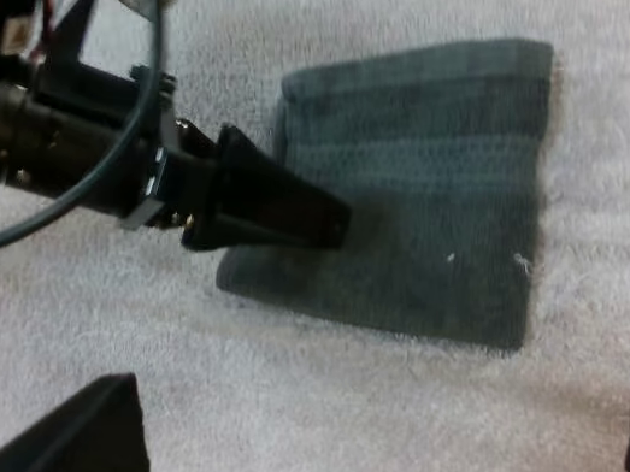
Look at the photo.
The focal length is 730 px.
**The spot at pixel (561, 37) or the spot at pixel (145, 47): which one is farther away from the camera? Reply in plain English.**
In terms of distance to the camera, between the spot at pixel (561, 37) and the spot at pixel (145, 47) the larger belongs to the spot at pixel (145, 47).

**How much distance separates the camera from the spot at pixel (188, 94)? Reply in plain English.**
In camera coordinates, the spot at pixel (188, 94) has a depth of 18.2 inches.

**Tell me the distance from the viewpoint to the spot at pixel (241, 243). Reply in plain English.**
The spot at pixel (241, 243) appears at a camera distance of 12.9 inches.

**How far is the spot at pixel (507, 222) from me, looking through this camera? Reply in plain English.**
Measured from the camera, the spot at pixel (507, 222) is 13.8 inches away.

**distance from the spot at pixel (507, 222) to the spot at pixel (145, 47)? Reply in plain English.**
The actual distance between the spot at pixel (507, 222) and the spot at pixel (145, 47) is close to 10.6 inches.

